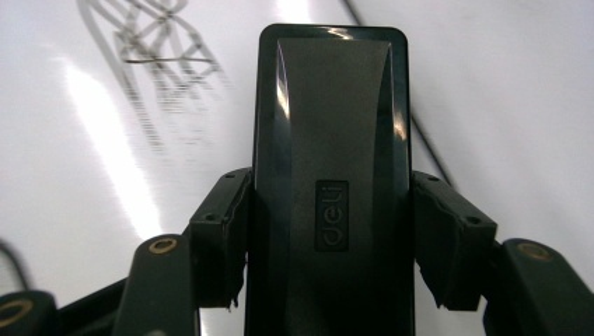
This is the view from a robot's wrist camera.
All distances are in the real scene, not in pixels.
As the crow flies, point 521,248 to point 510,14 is 14 centimeters.
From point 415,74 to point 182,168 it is 11 centimeters.
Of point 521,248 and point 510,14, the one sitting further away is point 510,14.
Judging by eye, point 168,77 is 12 centimeters from the camera.
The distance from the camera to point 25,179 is 12 centimeters.
